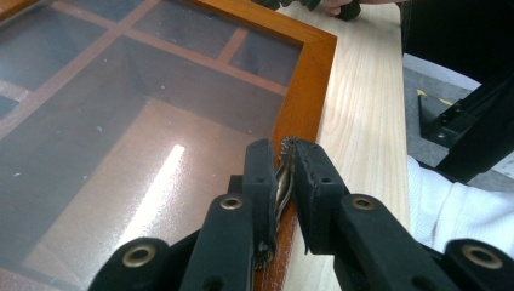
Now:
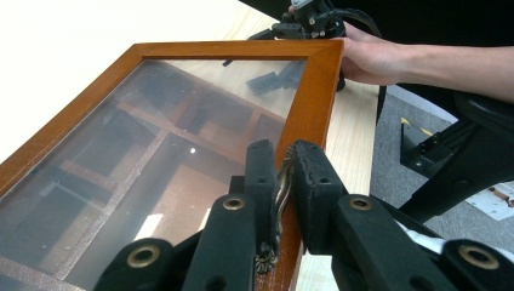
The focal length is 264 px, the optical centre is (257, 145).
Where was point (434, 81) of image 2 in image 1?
out of view
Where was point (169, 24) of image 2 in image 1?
out of view
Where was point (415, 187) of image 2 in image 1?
[439, 160]
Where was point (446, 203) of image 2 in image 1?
[495, 152]
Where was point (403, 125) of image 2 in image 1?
[419, 97]
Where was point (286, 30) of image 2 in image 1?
out of view
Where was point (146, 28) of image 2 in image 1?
out of view
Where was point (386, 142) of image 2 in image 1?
hidden
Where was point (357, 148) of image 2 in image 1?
[382, 80]
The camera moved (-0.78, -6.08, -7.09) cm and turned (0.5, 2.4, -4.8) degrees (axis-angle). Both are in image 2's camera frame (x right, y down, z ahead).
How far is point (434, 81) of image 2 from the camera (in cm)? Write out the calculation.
Match in image 1: out of view, so can't triangulate
Depth by eye ≈ 33.7 cm
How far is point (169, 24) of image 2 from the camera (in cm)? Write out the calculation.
Match in image 1: out of view, so can't triangulate
Depth by eye ≈ 37.5 cm
